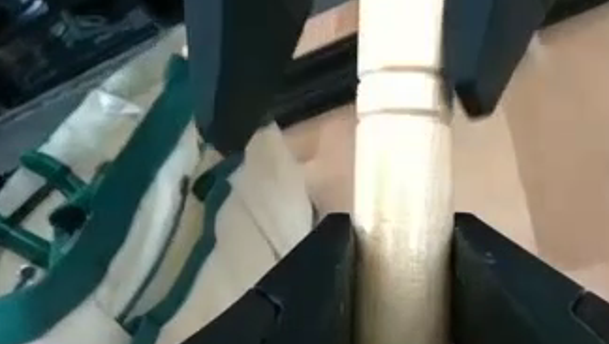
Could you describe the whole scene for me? Dark gripper fingers close around a pale, rounded wooden piece with grooves near its top. To the left is a cream fabric item with green trim and straps, possibly a bag. The background shows a tan surface and some dark, blurry shapes.
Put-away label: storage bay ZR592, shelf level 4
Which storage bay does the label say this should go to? Storage bay ZR592
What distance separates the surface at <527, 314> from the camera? Around 7.0 cm
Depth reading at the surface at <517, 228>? Around 32.4 cm
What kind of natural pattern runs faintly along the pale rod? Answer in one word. Grain
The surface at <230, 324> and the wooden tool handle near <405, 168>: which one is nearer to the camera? The surface at <230, 324>
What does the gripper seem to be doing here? Holding a wooden rod
